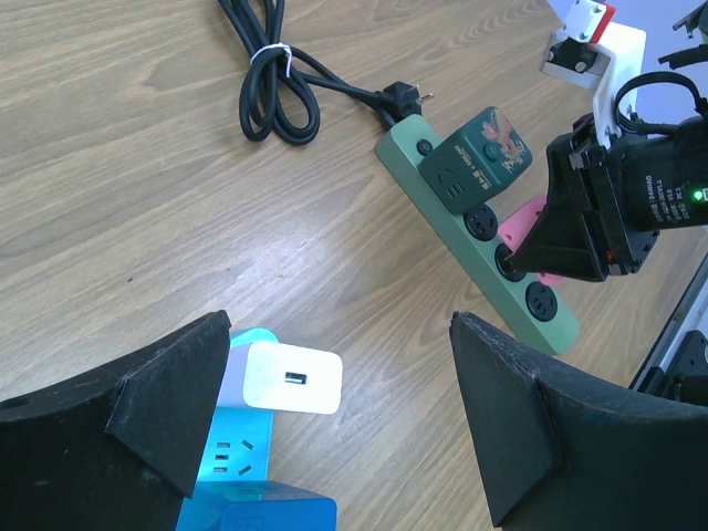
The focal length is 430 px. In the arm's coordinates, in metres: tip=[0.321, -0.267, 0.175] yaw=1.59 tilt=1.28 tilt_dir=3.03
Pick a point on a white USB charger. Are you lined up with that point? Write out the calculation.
White USB charger: pixel (290, 378)
Spot straight below the gripper: (285, 353)
Offset right in the picture ≈ 0.004 m
Offset up in the picture ≈ -0.012 m
Picture right, in the arm's axes = (cos(yaw), sin(yaw)) = (cos(1.59), sin(1.59)) = (-0.019, 1.000)
Picture up, in the arm's axes = (-sin(yaw), cos(yaw)) = (-1.000, -0.019)
Move = offset right * picture right + offset up * picture up = 0.004 * (-0.019, 1.000) + (-0.012) * (-1.000, -0.019) = (0.012, 0.004) m
New position = tip + move = (0.321, -0.267) + (0.012, 0.004) = (0.333, -0.263) m
Distance to move = sqrt(0.012^2 + 0.004^2) = 0.013 m
Lined up (within 0.02 m)? 0.013 < 0.02, so yes
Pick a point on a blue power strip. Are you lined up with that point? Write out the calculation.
Blue power strip: pixel (232, 465)
Spot straight below the gripper: (285, 353)
Offset right in the picture ≈ -0.012 m
Offset up in the picture ≈ -0.054 m
Picture right, in the arm's axes = (cos(yaw), sin(yaw)) = (cos(1.59), sin(1.59)) = (-0.019, 1.000)
Picture up, in the arm's axes = (-sin(yaw), cos(yaw)) = (-1.000, -0.019)
Move = offset right * picture right + offset up * picture up = -0.012 * (-0.019, 1.000) + (-0.054) * (-1.000, -0.019) = (0.054, -0.011) m
New position = tip + move = (0.321, -0.267) + (0.054, -0.011) = (0.375, -0.278) m
Distance to move = sqrt(0.054^2 + (-0.011)^2) = 0.055 m
Lined up (within 0.02 m)? 0.055 >= 0.02, so no
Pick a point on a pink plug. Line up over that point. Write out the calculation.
Pink plug: pixel (522, 227)
Spot straight below the gripper: (285, 353)
Offset right in the picture ≈ 0.187 m
Offset up in the picture ≈ 0.113 m
Picture right, in the arm's axes = (cos(yaw), sin(yaw)) = (cos(1.59), sin(1.59)) = (-0.019, 1.000)
Picture up, in the arm's axes = (-sin(yaw), cos(yaw)) = (-1.000, -0.019)
Move = offset right * picture right + offset up * picture up = 0.187 * (-0.019, 1.000) + 0.113 * (-1.000, -0.019) = (-0.117, 0.185) m
New position = tip + move = (0.321, -0.267) + (-0.117, 0.185) = (0.204, -0.082) m
Distance to move = sqrt((-0.117)^2 + 0.185^2) = 0.219 m
Lined up before moving (within 0.02 m)? 0.219 >= 0.02, so no
